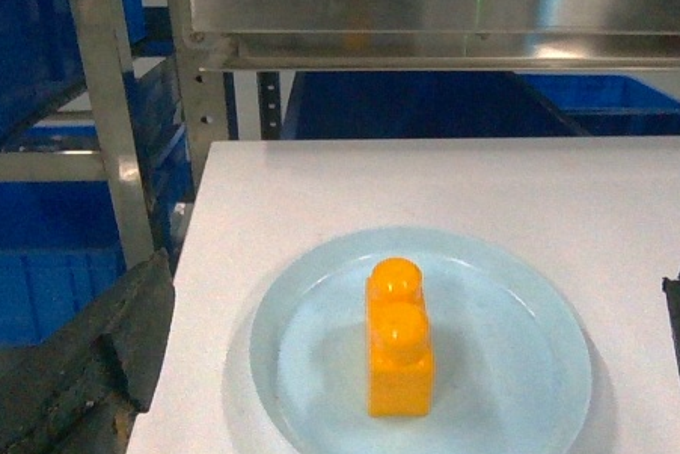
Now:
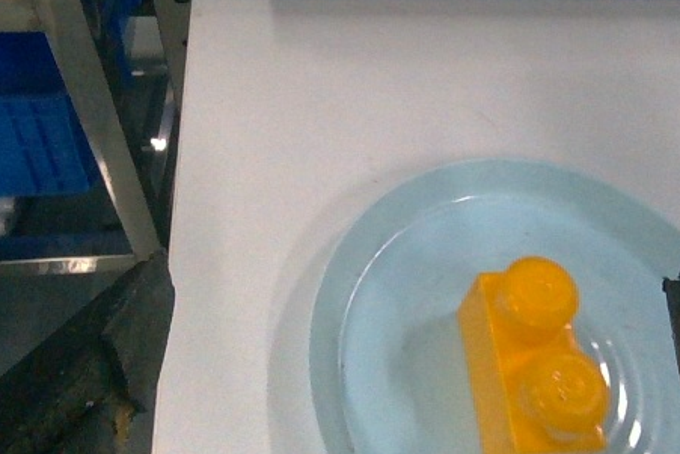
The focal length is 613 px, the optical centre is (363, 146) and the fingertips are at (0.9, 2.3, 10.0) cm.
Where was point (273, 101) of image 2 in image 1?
[257, 202]
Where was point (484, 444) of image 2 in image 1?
[369, 396]
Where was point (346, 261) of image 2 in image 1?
[286, 287]
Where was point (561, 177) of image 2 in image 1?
[450, 238]
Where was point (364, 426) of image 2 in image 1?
[287, 386]
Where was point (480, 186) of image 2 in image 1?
[392, 246]
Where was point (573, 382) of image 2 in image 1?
[411, 320]
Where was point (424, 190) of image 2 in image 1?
[350, 247]
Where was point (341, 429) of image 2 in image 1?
[271, 387]
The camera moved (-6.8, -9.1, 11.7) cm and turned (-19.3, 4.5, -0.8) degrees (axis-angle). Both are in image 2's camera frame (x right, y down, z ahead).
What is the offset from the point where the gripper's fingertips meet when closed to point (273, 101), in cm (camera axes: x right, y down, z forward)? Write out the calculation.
Same point in image 1: (257, 202)
Lens distortion: small
Without the rotation = (257, 202) rotated by (19.3, -4.5, 0.8) degrees = (203, -11)
Shift in y = -11 - 101 = -112 px
Pixels from centre = -11 - 146 = -157 px
Depth = (focal length * move down - pixels from centre * move ahead) / shift = (613 * (-9.1) - (-157) * 11.7) / (-112) = (-5578.3 - (-1836.9)) / (-112) = -3741.4 / (-112) = 33.4 cm
Right of the camera = (x - centre x) * depth / focal length = (273 - 363) * 33.4 / 613 = -4.9 cm
Down from the camera = (y - centre y) * depth / focal length = (101 - 146) * 33.4 / 613 = -2.5 cm
Offset = (right, down, depth) - fingertips = (-4.9, -2.5, 33.4) - (0.9, 2.3, 10.0) = (-5.8, -4.8, 23.4) cm
Would closing now pinch that exact spot? no
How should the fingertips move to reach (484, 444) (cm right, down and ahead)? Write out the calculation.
Same point in image 1: (369, 396)
Lens distortion: small
Without the rotation = (369, 396) rotated by (19.3, -4.5, 0.8) degrees = (320, 177)
Shift in y = 177 - 444 = -267 px
Pixels from centre = 177 - 146 = 31 px
Depth = (focal length * move down - pixels from centre * move ahead) / shift = (613 * (-9.1) - 31 * 11.7) / (-267) = (-5578.3 - 362.7) / (-267) = -5941 / (-267) = 22.3 cm
Right of the camera = (x - centre x) * depth / focal length = (484 - 363) * 22.3 / 613 = 4.4 cm
Down from the camera = (y - centre y) * depth / focal length = (444 - 146) * 22.3 / 613 = 10.8 cm
Offset = (right, down, depth) - fingertips = (4.4, 10.8, 22.3) - (0.9, 2.3, 10.0) = (3.5, 8.5, 12.3) cm
Would closing now pinch that exact spot? no
